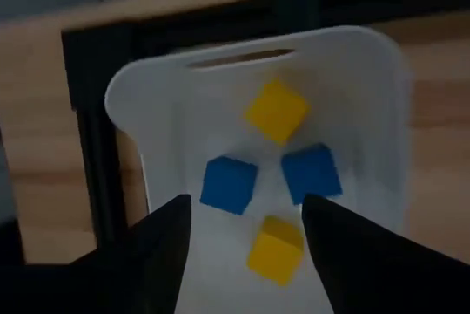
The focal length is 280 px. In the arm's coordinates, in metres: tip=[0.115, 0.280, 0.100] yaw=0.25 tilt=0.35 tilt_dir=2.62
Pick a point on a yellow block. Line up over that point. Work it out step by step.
Yellow block: pixel (277, 251)
Going straight down, the gripper lands at: (273, 170)
Offset right in the picture ~ 0.006 m
Offset up in the picture ~ -0.050 m
Picture right, in the arm's axes = (cos(yaw), sin(yaw)) = (cos(0.25), sin(0.25)) = (0.969, 0.247)
Picture up, in the arm's axes = (-sin(yaw), cos(yaw)) = (-0.247, 0.969)
Move = offset right * picture right + offset up * picture up = 0.006 * (0.969, 0.247) + (-0.050) * (-0.247, 0.969) = (0.018, -0.047) m
New position = tip + move = (0.115, 0.280) + (0.018, -0.047) = (0.133, 0.233) m
Distance to move = sqrt(0.018**2 + (-0.047)**2) = 0.050 m
Lined up before the move (within 0.02 m)? 0.050 >= 0.02, so no
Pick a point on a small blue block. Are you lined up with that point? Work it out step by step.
Small blue block: pixel (231, 174)
Going straight down, the gripper lands at: (273, 170)
Offset right in the picture ~ -0.026 m
Offset up in the picture ~ -0.001 m
Picture right, in the arm's axes = (cos(yaw), sin(yaw)) = (cos(0.25), sin(0.25)) = (0.969, 0.247)
Picture up, in the arm's axes = (-sin(yaw), cos(yaw)) = (-0.247, 0.969)
Move = offset right * picture right + offset up * picture up = -0.026 * (0.969, 0.247) + (-0.001) * (-0.247, 0.969) = (-0.025, -0.007) m
New position = tip + move = (0.115, 0.280) + (-0.025, -0.007) = (0.090, 0.273) m
Distance to move = sqrt((-0.025)**2 + (-0.007)**2) = 0.026 m
Lined up (within 0.02 m)? 0.026 >= 0.02, so no
